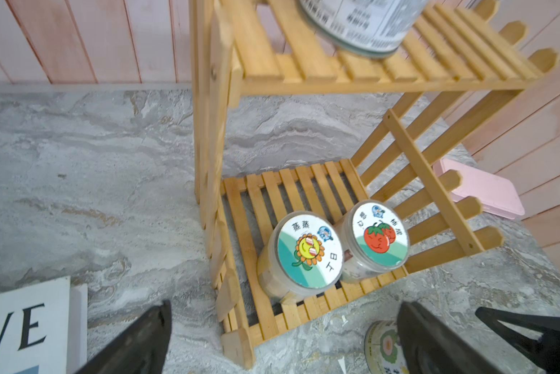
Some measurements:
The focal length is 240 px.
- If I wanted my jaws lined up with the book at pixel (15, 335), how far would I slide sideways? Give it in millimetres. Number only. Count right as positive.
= -238
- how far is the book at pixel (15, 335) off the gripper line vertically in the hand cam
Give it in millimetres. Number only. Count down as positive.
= 128
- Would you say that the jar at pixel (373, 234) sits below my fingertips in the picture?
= no
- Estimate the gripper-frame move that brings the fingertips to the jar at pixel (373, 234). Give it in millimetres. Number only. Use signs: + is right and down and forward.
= (106, 102, 164)
